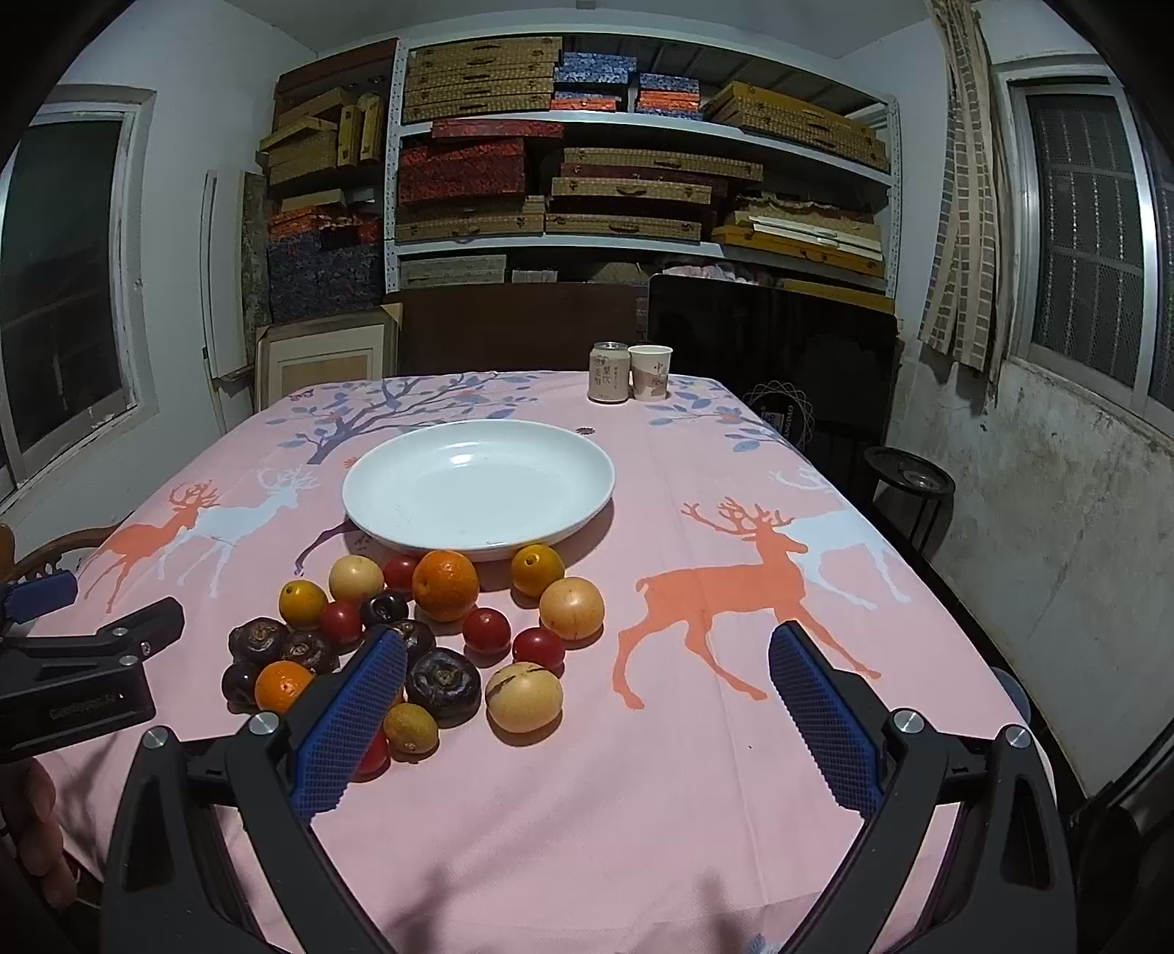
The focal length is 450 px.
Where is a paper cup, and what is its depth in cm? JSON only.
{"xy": [650, 359], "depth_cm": 68.4}
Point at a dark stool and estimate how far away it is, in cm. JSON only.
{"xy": [907, 472], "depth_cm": 126.1}
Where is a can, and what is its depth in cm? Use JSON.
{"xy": [609, 365], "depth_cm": 67.8}
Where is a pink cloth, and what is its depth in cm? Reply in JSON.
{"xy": [682, 823], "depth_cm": 17.1}
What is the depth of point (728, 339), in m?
1.408
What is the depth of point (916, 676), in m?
0.231
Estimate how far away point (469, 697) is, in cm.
22.2
